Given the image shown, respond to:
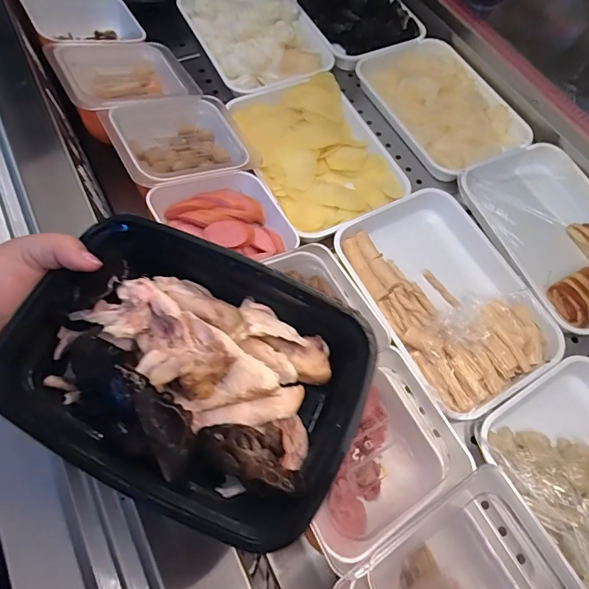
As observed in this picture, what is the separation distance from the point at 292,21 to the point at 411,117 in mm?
288

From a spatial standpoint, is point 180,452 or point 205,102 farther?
point 205,102

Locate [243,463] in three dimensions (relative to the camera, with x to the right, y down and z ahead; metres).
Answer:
(-0.026, 0.088, 0.225)

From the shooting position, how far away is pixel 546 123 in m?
0.66

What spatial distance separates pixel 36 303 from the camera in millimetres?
269

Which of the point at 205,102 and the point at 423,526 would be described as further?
the point at 205,102

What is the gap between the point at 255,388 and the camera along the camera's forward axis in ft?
0.81

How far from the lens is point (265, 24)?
733mm

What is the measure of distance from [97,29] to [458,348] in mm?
770

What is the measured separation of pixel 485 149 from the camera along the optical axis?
65.5cm

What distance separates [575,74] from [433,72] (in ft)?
5.06

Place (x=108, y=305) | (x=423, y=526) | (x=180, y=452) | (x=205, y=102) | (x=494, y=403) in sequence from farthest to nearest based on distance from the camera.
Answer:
(x=205, y=102) > (x=494, y=403) > (x=423, y=526) > (x=108, y=305) > (x=180, y=452)

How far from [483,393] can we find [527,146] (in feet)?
1.37

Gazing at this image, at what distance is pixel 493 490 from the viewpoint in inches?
15.48

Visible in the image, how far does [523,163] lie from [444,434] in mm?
443

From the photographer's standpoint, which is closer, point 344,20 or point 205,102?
point 205,102

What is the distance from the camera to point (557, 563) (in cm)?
37.1

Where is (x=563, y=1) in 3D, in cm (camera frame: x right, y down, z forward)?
(105.6, -115.3, 152.7)

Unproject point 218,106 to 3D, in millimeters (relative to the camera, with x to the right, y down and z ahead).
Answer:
(-110, -275, 613)

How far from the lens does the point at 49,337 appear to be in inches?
10.88

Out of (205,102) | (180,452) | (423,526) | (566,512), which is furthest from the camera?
(205,102)

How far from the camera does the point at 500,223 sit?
0.58m

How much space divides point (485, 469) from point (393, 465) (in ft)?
0.32
